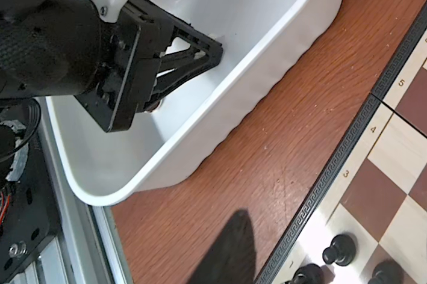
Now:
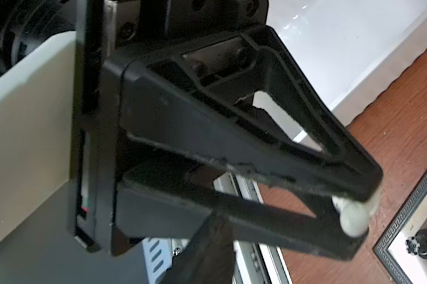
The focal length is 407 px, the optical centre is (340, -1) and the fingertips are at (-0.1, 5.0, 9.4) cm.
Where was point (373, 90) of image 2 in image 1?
[247, 98]
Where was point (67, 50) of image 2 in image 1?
out of view
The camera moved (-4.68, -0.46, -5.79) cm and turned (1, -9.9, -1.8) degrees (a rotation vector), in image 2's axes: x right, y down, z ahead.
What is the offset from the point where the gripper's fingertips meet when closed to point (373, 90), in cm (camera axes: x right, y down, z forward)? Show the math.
In image 1: (247, 98)
Lens distortion: small
Without the rotation = (247, 98) rotated by (-1, 9.9, 1.8) degrees = (316, 101)
Shift in x = 316 − 373 = -57 px
Pixels from centre = 316 − 340 = -24 px
Depth = (focal length × move right − pixels from centre × move ahead) ÷ shift = (407 × (-4.68) − (-24) × (-5.79)) ÷ (-57) = (-1904.76 − 138.96) ÷ (-57) = -2043.72 ÷ (-57) = 35.9 cm
Right of the camera ≈ 2.9 cm
Down from the camera ≈ 7.5 cm
Offset = (right, down, depth) − fingertips = (2.9, 7.5, 35.9) − (-0.1, 5.0, 9.4) = (3.0, 2.5, 26.5) cm
Is that point where the fingertips would close? no
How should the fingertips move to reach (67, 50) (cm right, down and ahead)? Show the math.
In image 1: out of view, so can't triangulate
Depth by eye ≈ 12.9 cm
Right of the camera = (x − centre x) × depth ÷ focal length = (67 − 340) × 12.9 ÷ 407 = -8.7 cm
Down from the camera = (y − centre y) × depth ÷ focal length = (50 − (-1)) × 12.9 ÷ 407 = 1.6 cm
Offset = (right, down, depth) − fingertips = (-8.7, 1.6, 12.9) − (-0.1, 5.0, 9.4) = (-8.6, -3.4, 3.5) cm
Is that point where the fingertips would close? no
